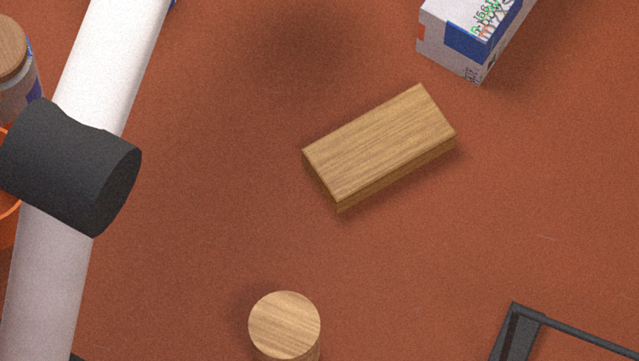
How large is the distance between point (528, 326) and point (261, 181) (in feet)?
0.853

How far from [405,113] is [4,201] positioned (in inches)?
13.74

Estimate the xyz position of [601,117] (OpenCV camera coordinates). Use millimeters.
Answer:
(245, -55, 1860)

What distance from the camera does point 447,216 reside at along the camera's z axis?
5.982 ft

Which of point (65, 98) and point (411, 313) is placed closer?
point (65, 98)

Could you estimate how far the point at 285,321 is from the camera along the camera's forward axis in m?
1.719

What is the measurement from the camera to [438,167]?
72.49 inches

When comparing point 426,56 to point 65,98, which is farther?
point 426,56

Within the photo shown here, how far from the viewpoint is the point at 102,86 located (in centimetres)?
149.2

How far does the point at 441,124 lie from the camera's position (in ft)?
5.981

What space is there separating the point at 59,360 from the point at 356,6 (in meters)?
0.471

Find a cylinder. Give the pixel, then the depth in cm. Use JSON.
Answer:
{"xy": [284, 329], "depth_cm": 171.6}

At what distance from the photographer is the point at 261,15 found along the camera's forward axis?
189.7 centimetres

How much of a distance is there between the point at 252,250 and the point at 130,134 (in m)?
0.151

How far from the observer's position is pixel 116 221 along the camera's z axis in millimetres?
1820

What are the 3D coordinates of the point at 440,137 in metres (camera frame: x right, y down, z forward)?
(0.103, -0.037, 1.818)

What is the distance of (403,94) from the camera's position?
1834 mm
